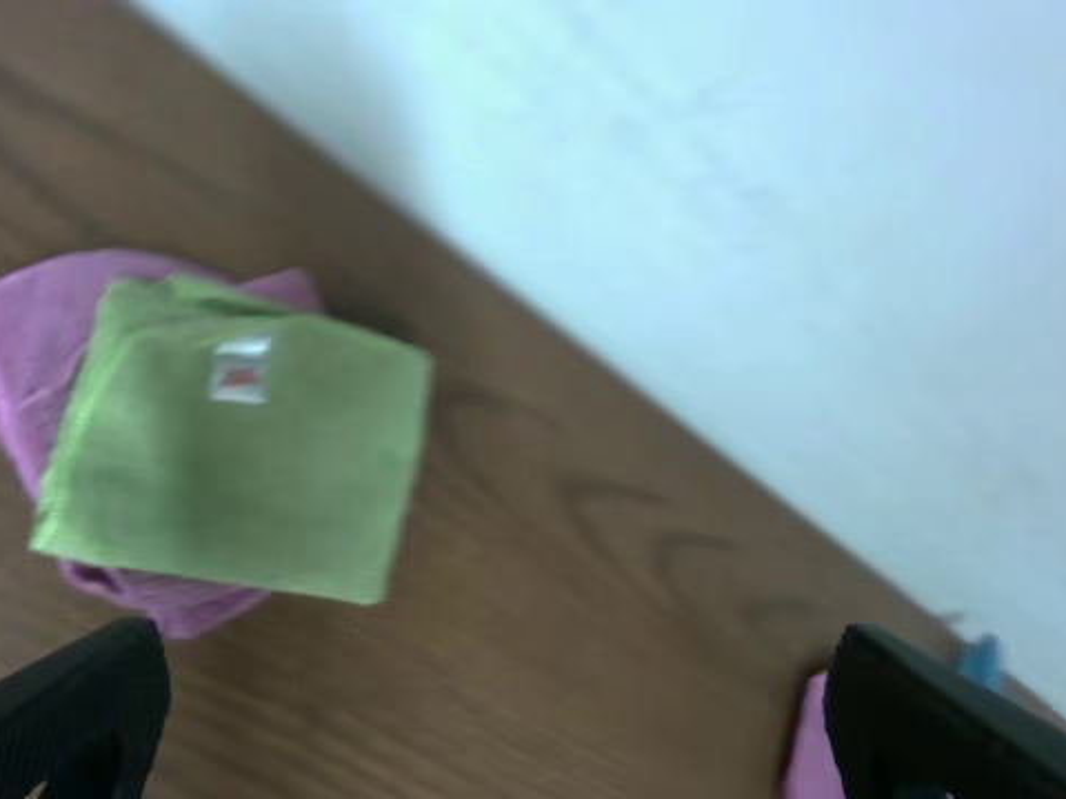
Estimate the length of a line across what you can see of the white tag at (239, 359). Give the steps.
Actual size ≈ 2.6 cm
Edge pixels: (236, 400), (242, 338)
Size in pixels = sqrt((242 - 236)^2 + (400 - 338)^2) = 62 px
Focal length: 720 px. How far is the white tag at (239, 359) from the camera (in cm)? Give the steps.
Depth = focal length * actual size / size in pixels = 720 * 2.6 / 62 = 30.2 cm
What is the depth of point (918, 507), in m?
0.611
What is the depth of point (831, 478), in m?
0.608
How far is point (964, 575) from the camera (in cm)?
67.8
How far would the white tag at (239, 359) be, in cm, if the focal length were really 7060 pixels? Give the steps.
Depth = focal length * actual size / size in pixels = 7060 * 2.6 / 62 = 296.1 cm
